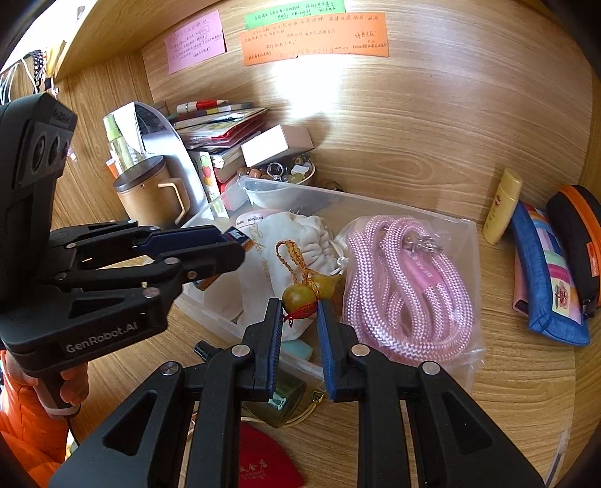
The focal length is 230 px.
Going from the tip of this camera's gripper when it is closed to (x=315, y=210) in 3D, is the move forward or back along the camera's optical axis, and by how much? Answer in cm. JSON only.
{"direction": "forward", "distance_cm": 11.6}

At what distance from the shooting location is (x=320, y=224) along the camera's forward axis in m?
0.170

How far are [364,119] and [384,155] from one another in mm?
57

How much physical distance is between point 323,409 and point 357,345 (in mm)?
108

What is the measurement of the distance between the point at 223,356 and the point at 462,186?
0.337 m

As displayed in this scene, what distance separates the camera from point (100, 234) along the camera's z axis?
4.61 inches

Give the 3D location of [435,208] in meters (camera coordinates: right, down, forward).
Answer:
(0.204, -0.061, 0.293)

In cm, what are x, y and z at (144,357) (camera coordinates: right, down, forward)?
(-15.8, 11.3, 18.5)

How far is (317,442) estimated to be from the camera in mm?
127

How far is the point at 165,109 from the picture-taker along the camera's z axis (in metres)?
0.363

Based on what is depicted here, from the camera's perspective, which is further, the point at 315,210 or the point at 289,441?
the point at 315,210

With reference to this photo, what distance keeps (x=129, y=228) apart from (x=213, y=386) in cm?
13.5

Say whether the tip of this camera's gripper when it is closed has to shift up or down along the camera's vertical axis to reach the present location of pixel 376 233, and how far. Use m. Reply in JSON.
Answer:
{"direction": "up", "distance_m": 0.048}

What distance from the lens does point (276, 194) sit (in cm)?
26.0

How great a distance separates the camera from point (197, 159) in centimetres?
28.4

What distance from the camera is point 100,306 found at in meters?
0.064

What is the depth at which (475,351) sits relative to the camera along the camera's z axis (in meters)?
0.086

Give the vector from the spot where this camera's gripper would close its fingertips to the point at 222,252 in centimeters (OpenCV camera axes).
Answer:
(-4.4, -3.5, 0.1)

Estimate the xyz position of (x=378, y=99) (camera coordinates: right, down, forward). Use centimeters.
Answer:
(10.3, -19.0, 23.5)

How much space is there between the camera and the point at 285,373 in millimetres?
145

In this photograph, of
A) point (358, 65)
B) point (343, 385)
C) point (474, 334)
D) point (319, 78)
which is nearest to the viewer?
point (343, 385)

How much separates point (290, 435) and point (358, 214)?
0.203m

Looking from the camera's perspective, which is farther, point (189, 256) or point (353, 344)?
point (189, 256)

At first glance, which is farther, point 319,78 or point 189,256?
point 319,78

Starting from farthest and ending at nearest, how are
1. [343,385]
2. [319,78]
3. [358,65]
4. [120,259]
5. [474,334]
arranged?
[319,78] → [358,65] → [120,259] → [474,334] → [343,385]

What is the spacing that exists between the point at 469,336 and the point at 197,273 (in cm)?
14.9

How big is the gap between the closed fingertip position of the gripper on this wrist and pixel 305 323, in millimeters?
45
